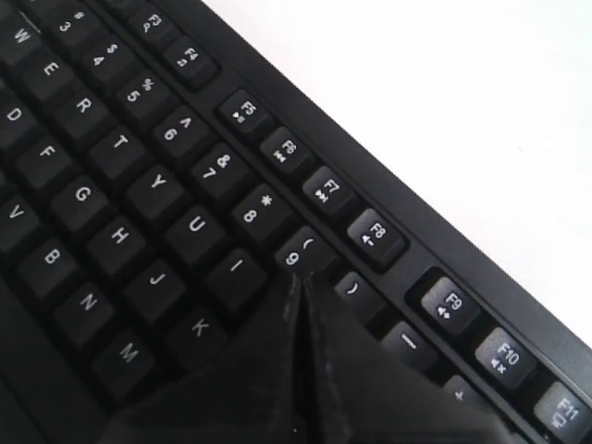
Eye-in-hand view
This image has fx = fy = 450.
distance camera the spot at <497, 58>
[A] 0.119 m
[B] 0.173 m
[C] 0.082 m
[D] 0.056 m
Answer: [B] 0.173 m
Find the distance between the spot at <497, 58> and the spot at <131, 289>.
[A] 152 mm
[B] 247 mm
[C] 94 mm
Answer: [A] 152 mm
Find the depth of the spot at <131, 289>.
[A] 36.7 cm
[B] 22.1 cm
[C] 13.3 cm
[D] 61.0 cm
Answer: [C] 13.3 cm
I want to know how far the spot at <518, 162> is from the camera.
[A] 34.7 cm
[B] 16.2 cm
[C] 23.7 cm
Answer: [B] 16.2 cm
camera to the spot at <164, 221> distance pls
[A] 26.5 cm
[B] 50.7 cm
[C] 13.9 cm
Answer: [C] 13.9 cm
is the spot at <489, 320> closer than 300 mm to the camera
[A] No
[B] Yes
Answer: [B] Yes
